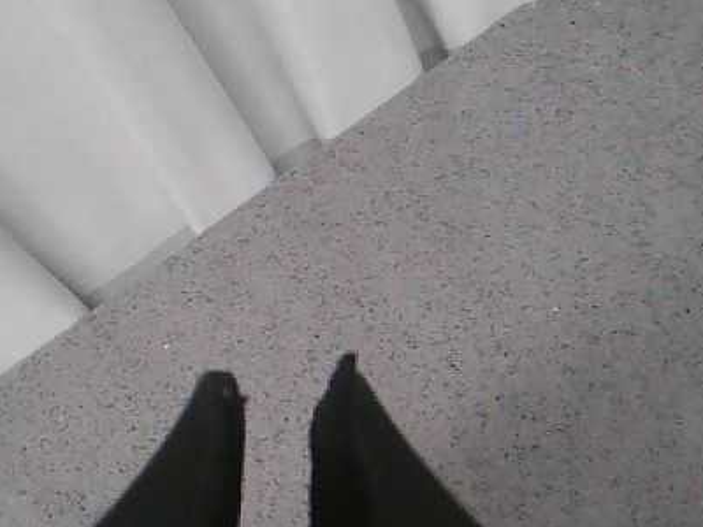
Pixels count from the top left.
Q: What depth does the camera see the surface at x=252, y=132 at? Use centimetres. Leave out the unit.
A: 58.6
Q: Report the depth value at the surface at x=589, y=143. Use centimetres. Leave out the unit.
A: 55.3
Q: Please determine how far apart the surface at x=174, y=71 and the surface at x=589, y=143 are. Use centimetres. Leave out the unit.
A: 26.1
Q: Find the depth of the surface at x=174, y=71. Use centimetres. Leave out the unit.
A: 47.8
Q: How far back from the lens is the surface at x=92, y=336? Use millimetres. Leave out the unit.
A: 563
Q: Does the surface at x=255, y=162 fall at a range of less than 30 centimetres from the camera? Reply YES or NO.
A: NO
